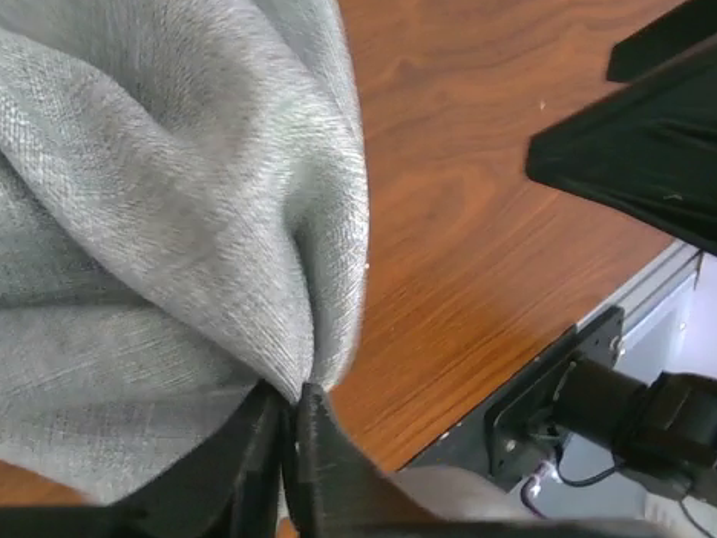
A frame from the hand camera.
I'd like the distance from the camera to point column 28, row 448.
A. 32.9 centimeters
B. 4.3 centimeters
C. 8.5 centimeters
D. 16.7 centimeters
D

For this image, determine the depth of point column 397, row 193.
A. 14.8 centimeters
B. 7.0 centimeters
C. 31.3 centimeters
C

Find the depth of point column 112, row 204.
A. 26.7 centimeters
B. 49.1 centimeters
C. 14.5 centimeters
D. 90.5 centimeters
C

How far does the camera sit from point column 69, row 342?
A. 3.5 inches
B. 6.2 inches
B

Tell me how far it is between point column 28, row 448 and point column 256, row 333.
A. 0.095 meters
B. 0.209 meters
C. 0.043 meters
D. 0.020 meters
A

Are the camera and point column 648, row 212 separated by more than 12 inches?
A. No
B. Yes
A

